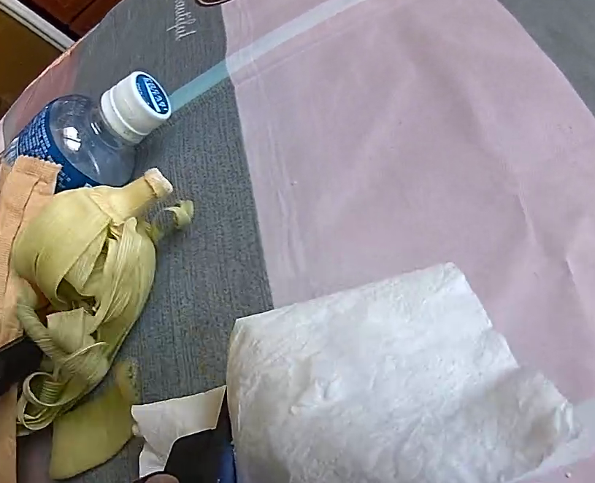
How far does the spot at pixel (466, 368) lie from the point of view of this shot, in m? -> 0.076m.
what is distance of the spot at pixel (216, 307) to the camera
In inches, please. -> 6.8in.
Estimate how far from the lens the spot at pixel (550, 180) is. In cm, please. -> 12.6cm.
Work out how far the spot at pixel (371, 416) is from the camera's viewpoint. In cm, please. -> 7.2cm.
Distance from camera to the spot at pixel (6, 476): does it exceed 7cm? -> Yes.
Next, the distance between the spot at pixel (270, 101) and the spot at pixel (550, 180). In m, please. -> 0.127m.
